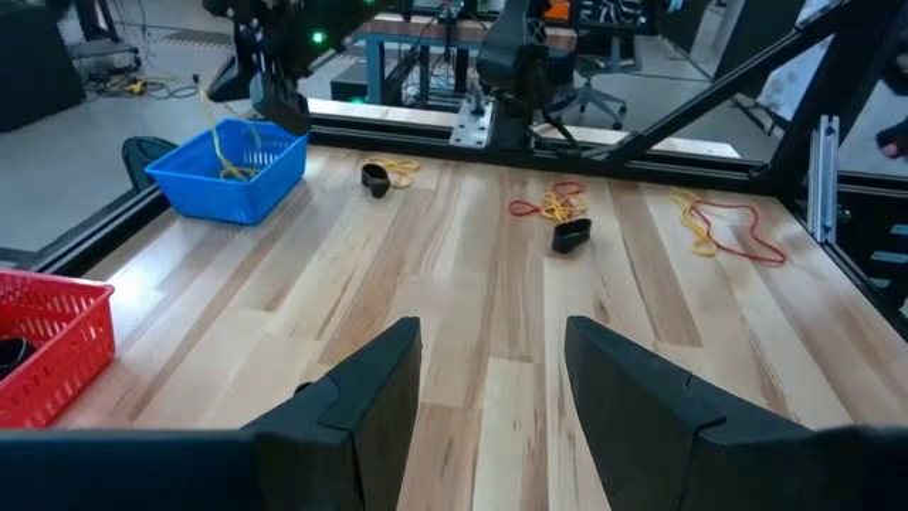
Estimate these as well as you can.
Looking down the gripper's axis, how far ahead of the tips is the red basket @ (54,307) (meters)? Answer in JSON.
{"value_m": 0.193}
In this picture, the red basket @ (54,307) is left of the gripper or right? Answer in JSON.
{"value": "left"}
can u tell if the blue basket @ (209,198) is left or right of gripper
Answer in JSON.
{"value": "left"}
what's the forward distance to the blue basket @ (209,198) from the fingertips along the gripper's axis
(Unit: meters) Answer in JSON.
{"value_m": 0.351}
